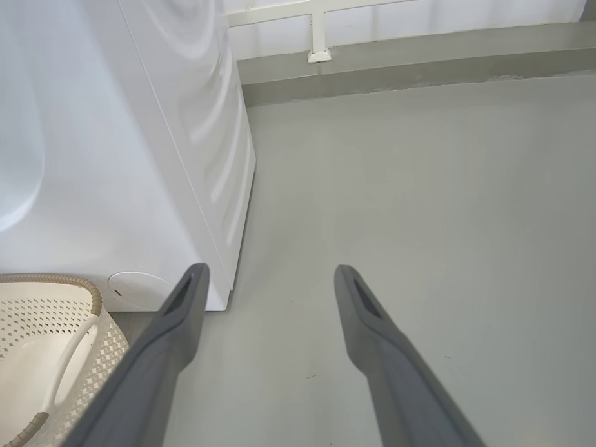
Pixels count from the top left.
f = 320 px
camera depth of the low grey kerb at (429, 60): 0.84 m
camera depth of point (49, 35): 0.19 m
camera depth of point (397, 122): 0.77 m
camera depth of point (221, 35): 0.47 m
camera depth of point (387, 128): 0.76 m
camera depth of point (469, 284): 0.46 m
